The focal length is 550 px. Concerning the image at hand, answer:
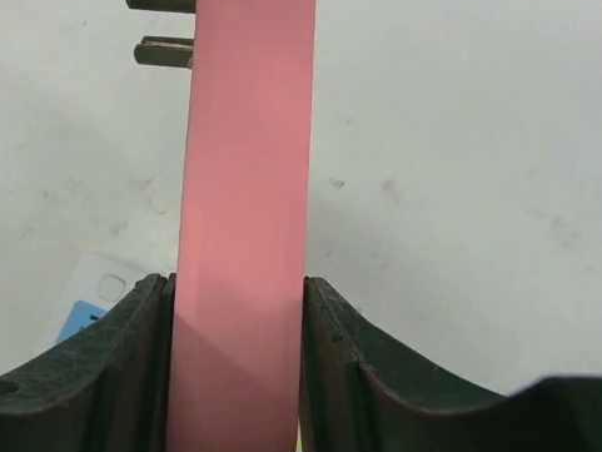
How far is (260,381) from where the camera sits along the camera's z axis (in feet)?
0.395

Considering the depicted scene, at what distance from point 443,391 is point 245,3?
103mm

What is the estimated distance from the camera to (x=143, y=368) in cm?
9.7

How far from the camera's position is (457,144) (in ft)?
1.350

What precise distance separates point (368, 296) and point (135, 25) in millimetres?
291

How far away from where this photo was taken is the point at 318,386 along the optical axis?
0.338ft

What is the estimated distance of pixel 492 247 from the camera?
385 mm

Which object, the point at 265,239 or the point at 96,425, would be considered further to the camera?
the point at 265,239

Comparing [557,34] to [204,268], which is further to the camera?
[557,34]

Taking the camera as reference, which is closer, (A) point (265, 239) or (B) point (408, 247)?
(A) point (265, 239)

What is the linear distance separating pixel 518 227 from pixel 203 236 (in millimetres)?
318

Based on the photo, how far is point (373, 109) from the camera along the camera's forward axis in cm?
42.0

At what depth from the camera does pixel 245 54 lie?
0.432 feet

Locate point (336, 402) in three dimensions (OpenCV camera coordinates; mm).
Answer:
(5, 28, 86)

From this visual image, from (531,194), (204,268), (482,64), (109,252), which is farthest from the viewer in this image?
(482,64)

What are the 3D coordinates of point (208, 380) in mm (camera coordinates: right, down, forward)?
(-20, 34, 118)

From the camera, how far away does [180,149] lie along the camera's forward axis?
40.3 centimetres

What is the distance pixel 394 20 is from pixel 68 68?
0.270 meters

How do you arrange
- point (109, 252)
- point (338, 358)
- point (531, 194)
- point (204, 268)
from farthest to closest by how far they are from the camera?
point (531, 194)
point (109, 252)
point (204, 268)
point (338, 358)

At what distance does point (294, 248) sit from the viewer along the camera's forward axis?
12.7 cm

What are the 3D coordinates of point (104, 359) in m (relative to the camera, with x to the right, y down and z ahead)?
(-0.031, 0.021, 0.083)

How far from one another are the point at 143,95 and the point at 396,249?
8.91 inches
